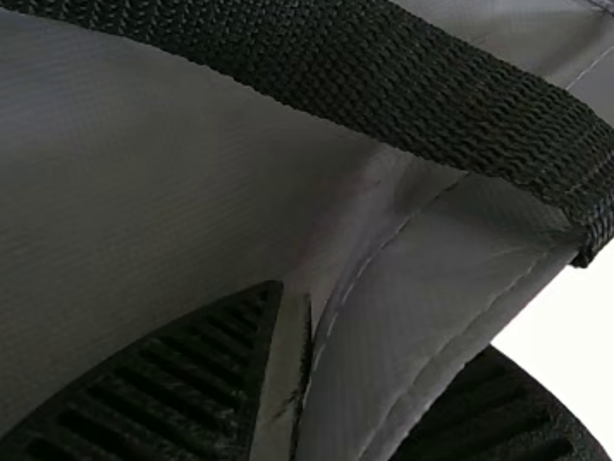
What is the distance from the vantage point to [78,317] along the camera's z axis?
16.1cm

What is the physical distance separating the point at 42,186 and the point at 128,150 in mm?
23

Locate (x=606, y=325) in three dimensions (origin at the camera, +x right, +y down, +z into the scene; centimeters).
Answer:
(21.7, 6.9, 46.7)

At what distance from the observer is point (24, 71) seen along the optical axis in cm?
17.4

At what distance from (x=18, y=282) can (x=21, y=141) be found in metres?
0.035

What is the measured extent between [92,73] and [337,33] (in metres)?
0.078

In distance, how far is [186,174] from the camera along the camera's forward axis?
0.183 meters

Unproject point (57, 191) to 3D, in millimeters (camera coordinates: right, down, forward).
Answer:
(-60, -9, 168)

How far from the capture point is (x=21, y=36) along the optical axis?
6.85 inches

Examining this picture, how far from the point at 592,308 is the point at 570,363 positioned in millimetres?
50

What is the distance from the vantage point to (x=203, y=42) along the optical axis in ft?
0.431

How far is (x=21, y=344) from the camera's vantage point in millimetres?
156

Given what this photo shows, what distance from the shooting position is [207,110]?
189 millimetres

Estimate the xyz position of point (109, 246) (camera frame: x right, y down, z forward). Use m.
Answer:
(-0.048, 0.004, 0.169)

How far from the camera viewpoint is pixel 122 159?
6.97 inches

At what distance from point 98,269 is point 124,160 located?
0.029 meters

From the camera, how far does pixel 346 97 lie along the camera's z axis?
131 millimetres
